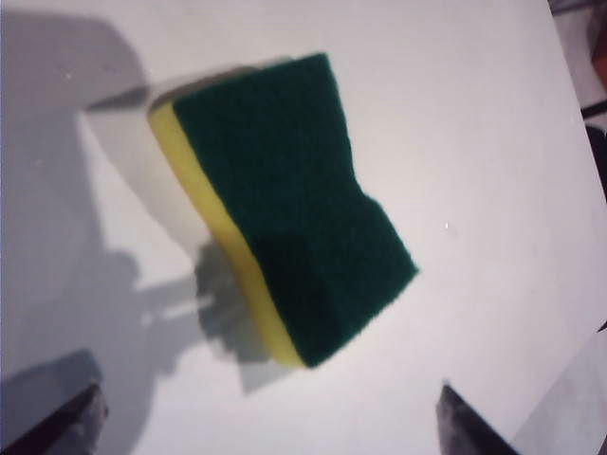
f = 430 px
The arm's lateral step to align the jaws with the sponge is 1.1 cm left.
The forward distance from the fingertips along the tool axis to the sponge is 8.6 cm.
